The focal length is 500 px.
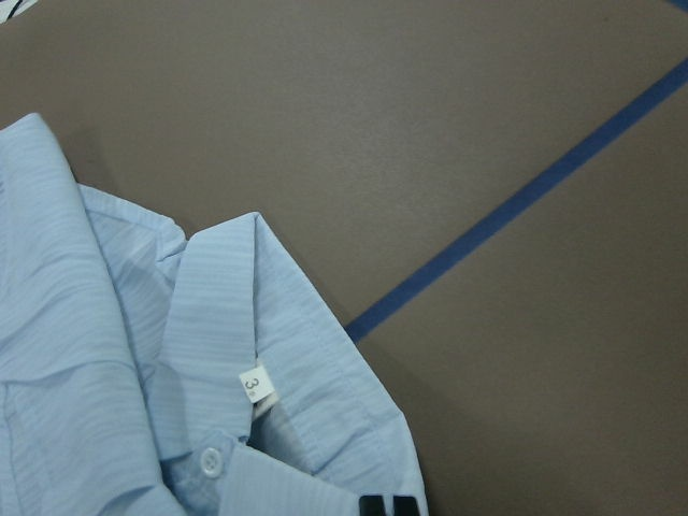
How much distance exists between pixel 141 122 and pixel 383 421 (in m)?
0.254

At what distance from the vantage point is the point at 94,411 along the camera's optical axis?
0.205 m

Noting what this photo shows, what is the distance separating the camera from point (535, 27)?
28.4 cm

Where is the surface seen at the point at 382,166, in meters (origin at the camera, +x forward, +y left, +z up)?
(0.274, -0.020, 0.050)

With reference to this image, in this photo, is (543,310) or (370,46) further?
(370,46)

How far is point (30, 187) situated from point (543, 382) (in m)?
0.282

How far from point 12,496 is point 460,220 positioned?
23.5cm

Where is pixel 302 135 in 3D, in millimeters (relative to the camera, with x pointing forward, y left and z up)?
(295, 25, 71)

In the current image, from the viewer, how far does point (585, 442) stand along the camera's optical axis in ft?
0.657

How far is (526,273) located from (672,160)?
8.9cm

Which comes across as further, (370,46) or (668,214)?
(370,46)

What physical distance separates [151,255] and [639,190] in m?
0.246

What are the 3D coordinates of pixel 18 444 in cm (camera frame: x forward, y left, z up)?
(21.5, 14.2, -8.2)

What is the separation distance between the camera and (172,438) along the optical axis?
210 mm

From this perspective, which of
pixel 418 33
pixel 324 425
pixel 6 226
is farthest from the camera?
pixel 418 33

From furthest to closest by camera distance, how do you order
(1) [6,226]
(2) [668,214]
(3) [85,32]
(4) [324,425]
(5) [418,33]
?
(3) [85,32], (5) [418,33], (1) [6,226], (2) [668,214], (4) [324,425]

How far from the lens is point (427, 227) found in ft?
0.830

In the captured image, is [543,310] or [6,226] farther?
[6,226]

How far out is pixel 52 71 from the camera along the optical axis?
1.230 feet

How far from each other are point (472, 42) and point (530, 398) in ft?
0.662

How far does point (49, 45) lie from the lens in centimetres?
38.7

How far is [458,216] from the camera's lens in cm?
25.1

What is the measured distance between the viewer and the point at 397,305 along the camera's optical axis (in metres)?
0.240
